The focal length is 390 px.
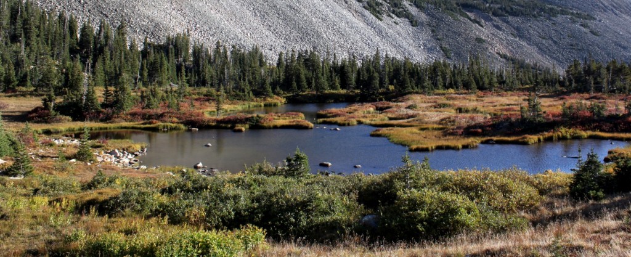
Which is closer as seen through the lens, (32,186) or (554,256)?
(554,256)

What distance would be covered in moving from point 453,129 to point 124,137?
138 ft

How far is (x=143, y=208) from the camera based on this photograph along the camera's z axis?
13.7 meters

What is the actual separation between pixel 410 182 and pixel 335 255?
24.1ft

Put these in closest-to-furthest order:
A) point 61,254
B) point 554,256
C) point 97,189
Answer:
point 554,256
point 61,254
point 97,189

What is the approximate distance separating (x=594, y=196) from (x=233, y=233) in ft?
41.3

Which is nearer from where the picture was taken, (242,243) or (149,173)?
(242,243)

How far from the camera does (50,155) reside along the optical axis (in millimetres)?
33812

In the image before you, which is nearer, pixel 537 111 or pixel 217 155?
pixel 217 155

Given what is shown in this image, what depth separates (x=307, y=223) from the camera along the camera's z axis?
39.8 ft

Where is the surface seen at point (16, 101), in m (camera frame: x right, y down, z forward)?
(-56.17, -4.97, 73.69)

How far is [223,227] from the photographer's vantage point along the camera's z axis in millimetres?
12406

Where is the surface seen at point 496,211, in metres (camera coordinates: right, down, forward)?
(5.63, 2.57, 12.23)

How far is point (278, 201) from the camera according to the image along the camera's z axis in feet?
43.4

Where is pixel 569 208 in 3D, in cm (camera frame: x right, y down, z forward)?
(827, 259, 1280)

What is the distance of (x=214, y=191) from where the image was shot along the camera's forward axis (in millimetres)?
15250

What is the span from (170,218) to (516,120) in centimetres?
4704

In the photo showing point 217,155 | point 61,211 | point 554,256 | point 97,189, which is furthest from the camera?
point 217,155

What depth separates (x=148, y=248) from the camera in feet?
27.7

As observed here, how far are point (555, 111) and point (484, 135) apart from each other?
2007 cm

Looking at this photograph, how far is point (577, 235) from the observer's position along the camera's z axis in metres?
9.32

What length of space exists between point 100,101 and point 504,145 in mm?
67336

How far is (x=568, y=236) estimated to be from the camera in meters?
9.24
